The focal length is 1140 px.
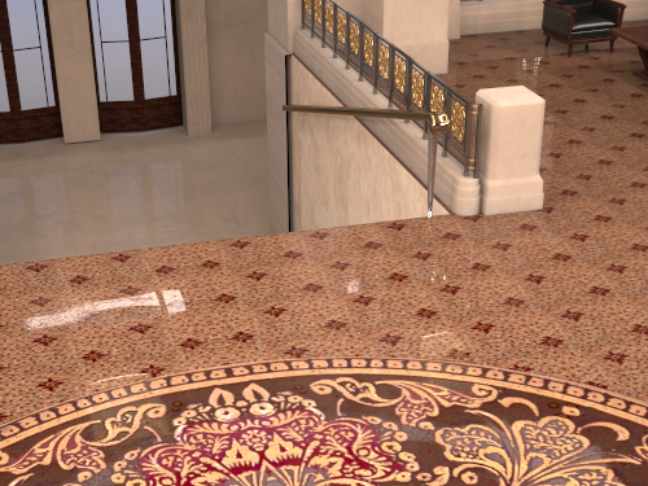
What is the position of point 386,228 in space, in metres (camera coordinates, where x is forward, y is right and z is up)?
(8.18, 0.44, 0.09)

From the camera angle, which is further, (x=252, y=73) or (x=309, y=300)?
(x=252, y=73)

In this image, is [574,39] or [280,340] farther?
[574,39]

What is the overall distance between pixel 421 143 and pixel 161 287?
9.00ft

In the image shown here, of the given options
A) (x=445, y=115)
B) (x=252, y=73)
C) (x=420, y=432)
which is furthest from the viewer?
(x=252, y=73)

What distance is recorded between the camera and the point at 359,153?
1056 centimetres

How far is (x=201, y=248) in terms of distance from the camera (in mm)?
7893

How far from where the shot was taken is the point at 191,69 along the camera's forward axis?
19490 millimetres

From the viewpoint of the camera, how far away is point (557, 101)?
1096cm

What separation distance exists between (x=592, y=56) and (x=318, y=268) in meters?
6.05

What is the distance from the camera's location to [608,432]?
5729 mm

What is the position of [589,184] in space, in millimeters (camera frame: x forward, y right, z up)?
(8945, 2019, 431)

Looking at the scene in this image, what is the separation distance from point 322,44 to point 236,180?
6118mm

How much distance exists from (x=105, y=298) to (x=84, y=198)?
10316mm

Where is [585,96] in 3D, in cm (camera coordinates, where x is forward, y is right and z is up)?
(1111, 245, 135)

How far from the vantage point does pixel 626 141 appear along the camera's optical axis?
32.4ft

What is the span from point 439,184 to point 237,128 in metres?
11.9

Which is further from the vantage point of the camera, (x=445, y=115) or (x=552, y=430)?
(x=445, y=115)

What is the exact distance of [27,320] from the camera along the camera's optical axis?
6.89 meters

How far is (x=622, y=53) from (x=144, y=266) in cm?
689

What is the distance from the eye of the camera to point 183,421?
5831mm

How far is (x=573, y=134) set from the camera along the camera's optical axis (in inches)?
397

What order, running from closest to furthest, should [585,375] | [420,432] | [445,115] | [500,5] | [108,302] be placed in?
[420,432]
[585,375]
[108,302]
[445,115]
[500,5]
